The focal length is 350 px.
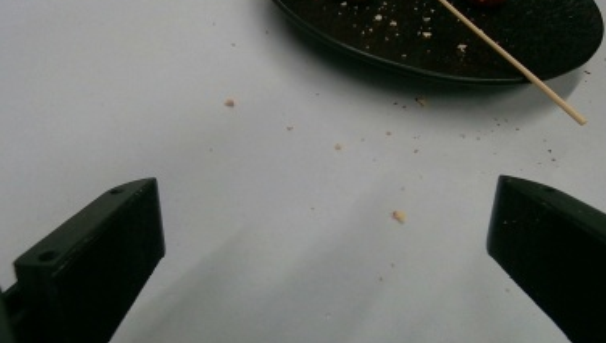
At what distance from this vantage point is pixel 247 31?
8.04 inches

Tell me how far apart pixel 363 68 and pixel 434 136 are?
0.182ft

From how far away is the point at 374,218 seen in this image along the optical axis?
0.140 metres

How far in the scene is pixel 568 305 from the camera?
0.071 meters

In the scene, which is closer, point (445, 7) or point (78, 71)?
point (78, 71)

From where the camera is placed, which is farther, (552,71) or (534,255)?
(552,71)

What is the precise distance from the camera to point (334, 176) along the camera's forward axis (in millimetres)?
150

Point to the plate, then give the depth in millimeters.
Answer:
(529, 37), 206 millimeters

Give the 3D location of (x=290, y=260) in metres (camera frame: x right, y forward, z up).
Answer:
(-0.005, 0.126, -0.032)

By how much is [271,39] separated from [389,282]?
14.8cm

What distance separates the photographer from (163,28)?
199 millimetres

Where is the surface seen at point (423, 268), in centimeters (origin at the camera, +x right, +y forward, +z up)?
(4.4, 13.0, -3.5)

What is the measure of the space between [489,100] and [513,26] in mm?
64

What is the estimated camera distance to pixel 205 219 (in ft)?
0.432

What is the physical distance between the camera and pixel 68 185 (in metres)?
0.134

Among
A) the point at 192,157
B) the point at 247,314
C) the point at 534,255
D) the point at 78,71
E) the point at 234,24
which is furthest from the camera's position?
the point at 234,24

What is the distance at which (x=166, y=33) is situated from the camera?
196 mm

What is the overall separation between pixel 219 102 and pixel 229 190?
0.051 metres
